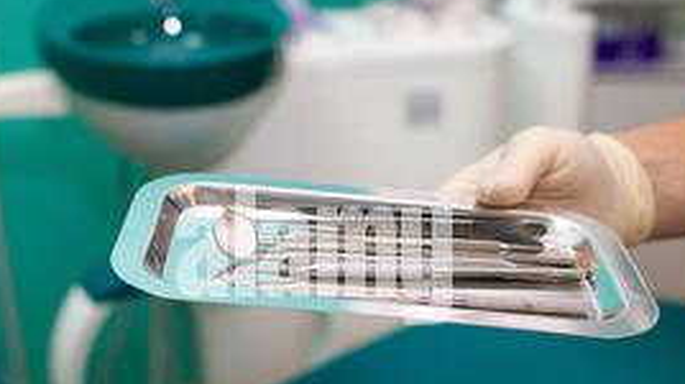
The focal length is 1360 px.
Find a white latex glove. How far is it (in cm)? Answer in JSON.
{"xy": [563, 180], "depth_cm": 64.7}
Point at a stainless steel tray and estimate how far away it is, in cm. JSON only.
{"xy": [379, 257], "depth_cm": 57.6}
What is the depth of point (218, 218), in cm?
58.8
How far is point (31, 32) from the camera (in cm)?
80.6
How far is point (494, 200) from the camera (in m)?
0.613
